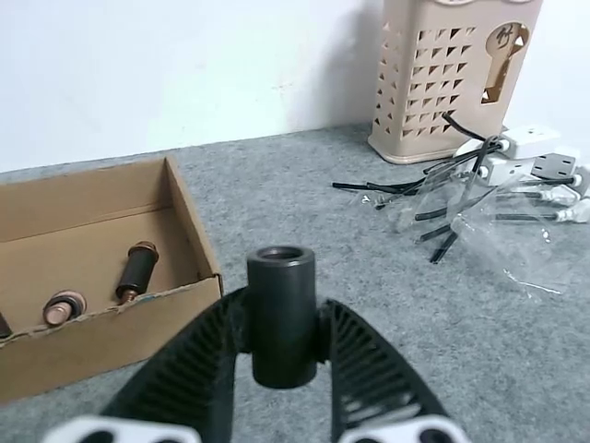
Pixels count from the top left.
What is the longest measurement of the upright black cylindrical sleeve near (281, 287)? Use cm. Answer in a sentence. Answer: Along its longest axis, the upright black cylindrical sleeve near (281, 287) measures 4.1 centimetres.
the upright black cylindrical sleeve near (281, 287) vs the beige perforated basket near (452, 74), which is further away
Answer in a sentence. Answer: Checking the upright black cylindrical sleeve near (281, 287) against the beige perforated basket near (452, 74), the farther from the camera turns out to be the beige perforated basket.
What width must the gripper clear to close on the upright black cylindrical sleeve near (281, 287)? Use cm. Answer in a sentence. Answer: The real-world width of the upright black cylindrical sleeve near (281, 287) is close to 2.0 centimetres.
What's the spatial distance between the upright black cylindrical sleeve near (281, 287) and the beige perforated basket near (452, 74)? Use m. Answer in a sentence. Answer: As the crow flies, the upright black cylindrical sleeve near (281, 287) to the beige perforated basket near (452, 74) is 0.372 metres.
